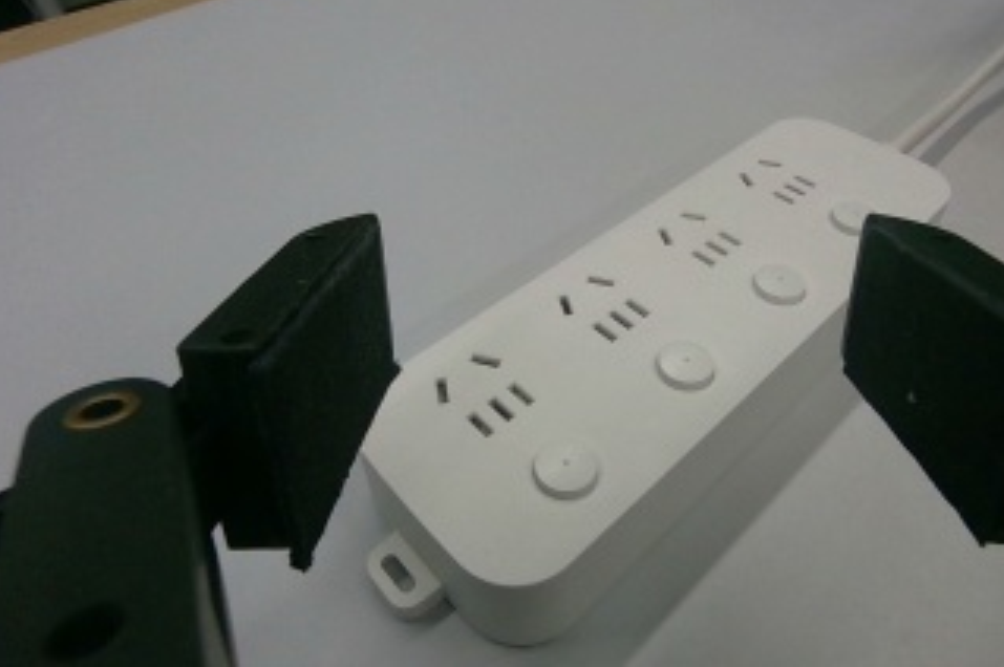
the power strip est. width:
7.3 cm.
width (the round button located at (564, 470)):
1.4 cm.
